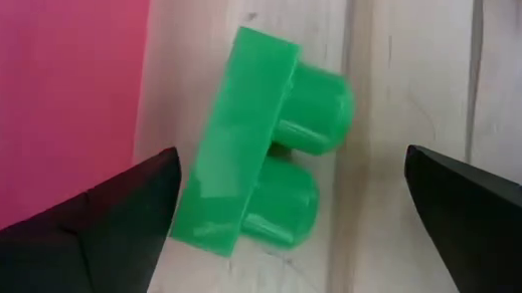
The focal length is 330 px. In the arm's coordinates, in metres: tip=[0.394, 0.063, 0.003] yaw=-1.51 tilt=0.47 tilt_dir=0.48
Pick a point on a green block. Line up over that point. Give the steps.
Green block: pixel (241, 163)
Where the gripper would land: (301, 167)
Gap right in the picture ≈ -0.014 m
Gap up in the picture ≈ 0.003 m
Picture right, in the arm's axes = (cos(yaw), sin(yaw)) = (cos(-1.51), sin(-1.51)) = (0.061, -0.998)
Picture up, in the arm's axes = (-sin(yaw), cos(yaw)) = (0.998, 0.061)
Move = gap right × picture right + gap up × picture up = -0.014 × (0.061, -0.998) + 0.003 × (0.998, 0.061) = (0.002, 0.014) m
Target = tip + move = (0.394, 0.063) + (0.002, 0.014) = (0.396, 0.077) m
Distance to move = √(0.002² + 0.014²) = 0.014 m
Lined up already (within 0.02 m)? 0.014 < 0.02, so yes
